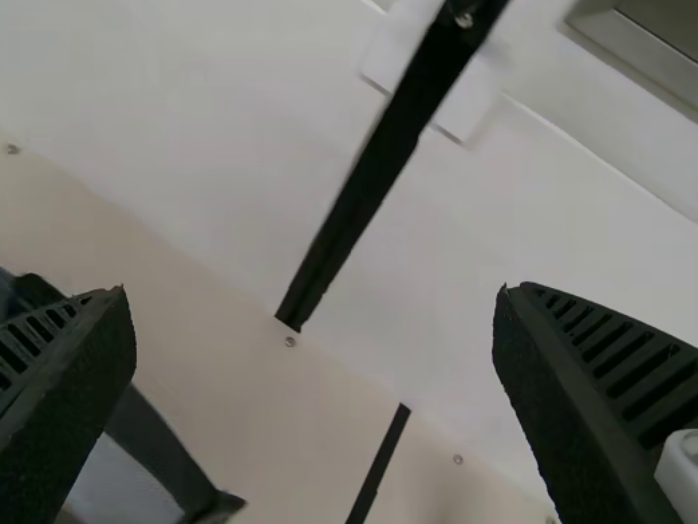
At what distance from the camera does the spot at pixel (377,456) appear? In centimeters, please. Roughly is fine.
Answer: 62
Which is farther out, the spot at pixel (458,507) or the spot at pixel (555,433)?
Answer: spot at pixel (458,507)
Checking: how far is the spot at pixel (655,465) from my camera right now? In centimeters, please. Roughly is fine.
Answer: 6
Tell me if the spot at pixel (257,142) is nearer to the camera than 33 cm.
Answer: no
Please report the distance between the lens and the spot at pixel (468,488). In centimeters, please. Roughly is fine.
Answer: 64
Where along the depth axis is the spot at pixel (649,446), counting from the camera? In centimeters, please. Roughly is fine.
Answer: 7
